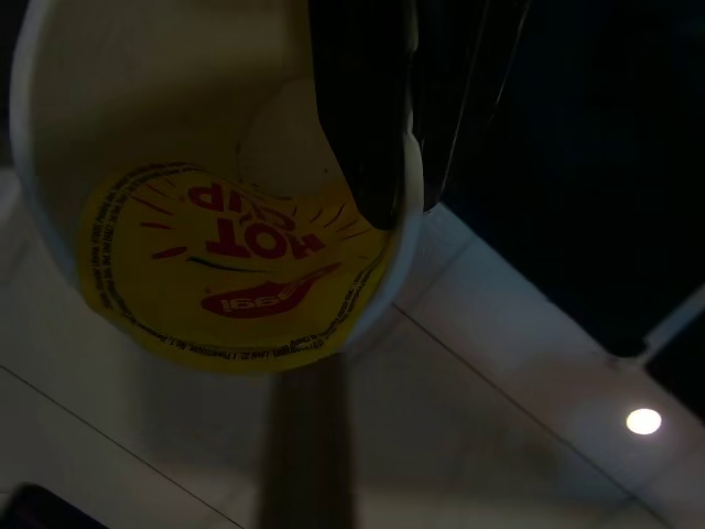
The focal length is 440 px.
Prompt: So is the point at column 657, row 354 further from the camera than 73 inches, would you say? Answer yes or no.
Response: no

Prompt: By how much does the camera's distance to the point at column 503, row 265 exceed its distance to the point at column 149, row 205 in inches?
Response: roughly 24.1 inches

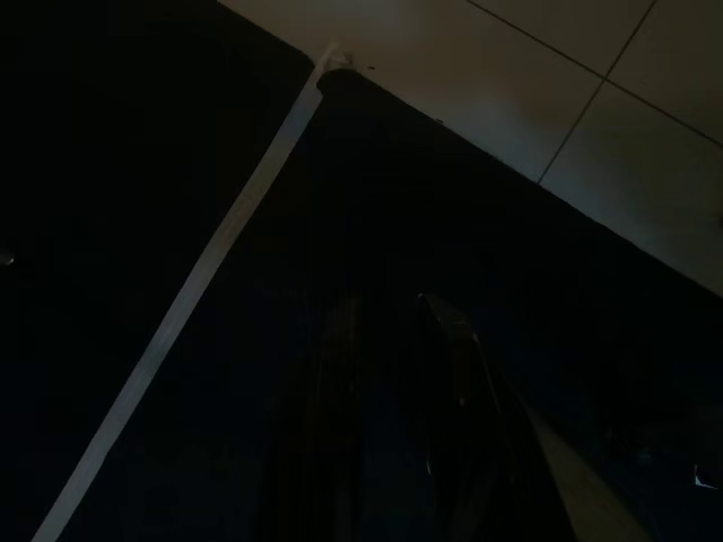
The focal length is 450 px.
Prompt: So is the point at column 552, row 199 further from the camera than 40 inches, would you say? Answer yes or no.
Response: no

